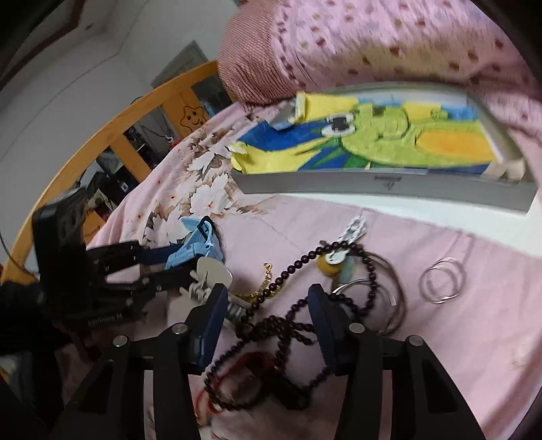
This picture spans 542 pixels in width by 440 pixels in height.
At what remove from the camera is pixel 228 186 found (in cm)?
27.1

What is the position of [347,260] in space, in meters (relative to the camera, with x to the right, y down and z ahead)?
(0.057, 0.018, 0.141)

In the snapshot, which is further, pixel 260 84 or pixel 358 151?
pixel 260 84

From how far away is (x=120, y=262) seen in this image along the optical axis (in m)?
0.18

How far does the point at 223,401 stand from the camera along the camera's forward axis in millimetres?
112

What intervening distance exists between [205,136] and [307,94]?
0.29 m

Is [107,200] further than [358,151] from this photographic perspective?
Yes

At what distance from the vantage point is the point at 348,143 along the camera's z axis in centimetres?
23.7

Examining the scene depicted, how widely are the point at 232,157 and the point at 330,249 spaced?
7.18 inches

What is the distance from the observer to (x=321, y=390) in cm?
9.8

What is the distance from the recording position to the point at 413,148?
0.594 ft

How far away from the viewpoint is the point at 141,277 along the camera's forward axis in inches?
6.07

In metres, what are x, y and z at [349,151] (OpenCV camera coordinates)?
(0.100, -0.102, 0.225)

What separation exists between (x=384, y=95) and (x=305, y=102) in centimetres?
15.0

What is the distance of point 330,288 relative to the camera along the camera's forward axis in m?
0.14

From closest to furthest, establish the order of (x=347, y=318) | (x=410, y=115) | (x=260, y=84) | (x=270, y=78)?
(x=347, y=318)
(x=410, y=115)
(x=270, y=78)
(x=260, y=84)

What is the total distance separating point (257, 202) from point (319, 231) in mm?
92
